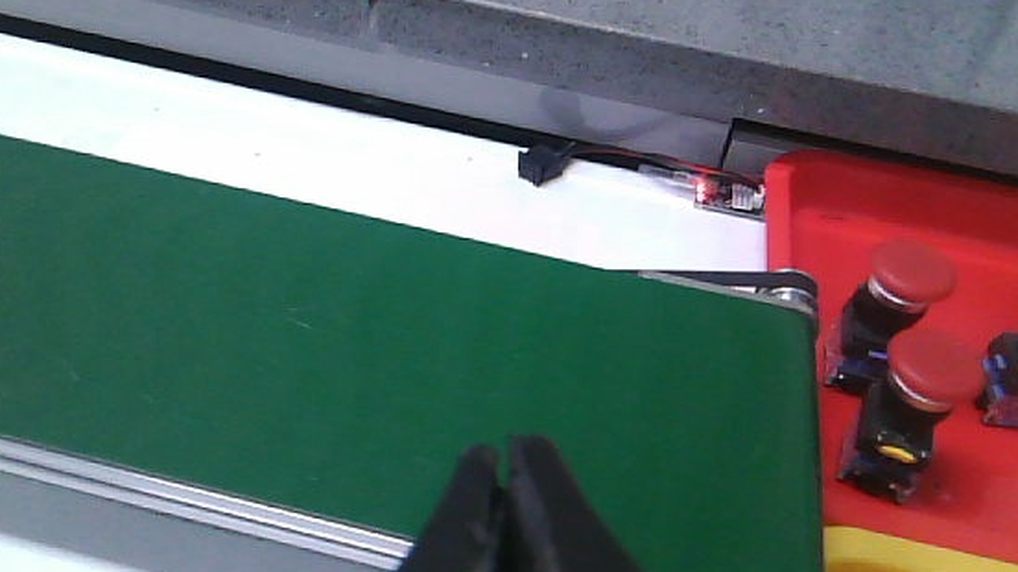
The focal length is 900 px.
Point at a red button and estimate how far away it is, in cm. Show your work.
Location: (911, 268)
Edges: (873, 271), (954, 271)
Apparent size = 954 - 873 = 81 px
Real size ≈ 3.5 cm
Depth = focal length × real size / apparent size = 900 × 3.5 / 81 = 38.9 cm
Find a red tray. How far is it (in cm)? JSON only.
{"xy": [1006, 493], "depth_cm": 41.4}
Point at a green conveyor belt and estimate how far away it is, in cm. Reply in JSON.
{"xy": [284, 351], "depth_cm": 35.3}
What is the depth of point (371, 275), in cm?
38.6
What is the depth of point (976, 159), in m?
0.502
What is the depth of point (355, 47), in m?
0.563
